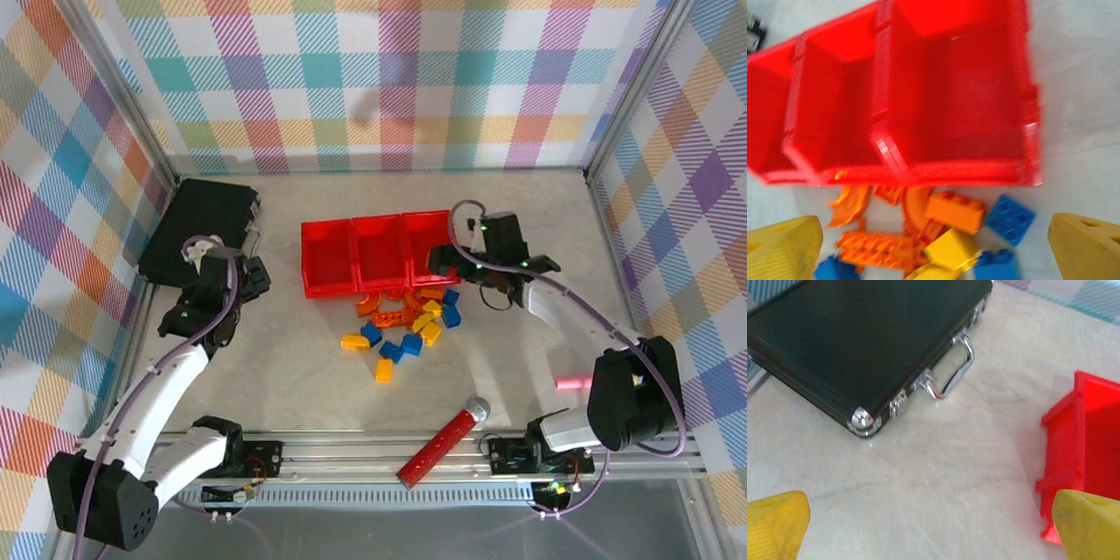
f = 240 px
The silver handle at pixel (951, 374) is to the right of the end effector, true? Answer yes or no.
yes
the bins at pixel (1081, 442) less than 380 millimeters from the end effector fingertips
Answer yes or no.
yes
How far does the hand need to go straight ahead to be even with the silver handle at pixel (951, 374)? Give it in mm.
approx. 267 millimeters
